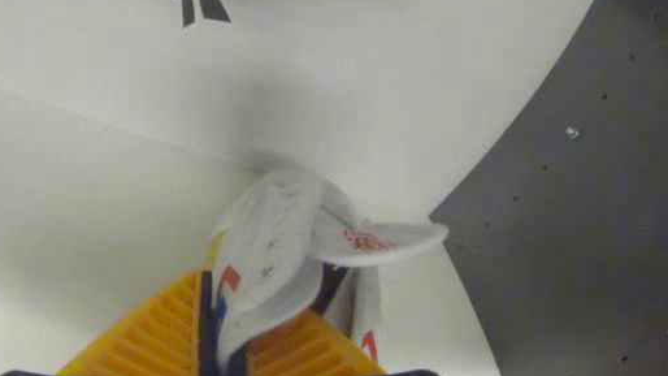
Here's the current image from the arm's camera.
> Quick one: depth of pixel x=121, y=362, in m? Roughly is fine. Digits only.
0.09
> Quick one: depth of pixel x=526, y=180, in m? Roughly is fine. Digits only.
0.26
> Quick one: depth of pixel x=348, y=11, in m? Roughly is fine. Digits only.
0.22
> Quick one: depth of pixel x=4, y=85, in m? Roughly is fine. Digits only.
0.24
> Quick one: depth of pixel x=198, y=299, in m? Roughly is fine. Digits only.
0.13
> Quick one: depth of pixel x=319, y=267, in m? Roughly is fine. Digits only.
0.14
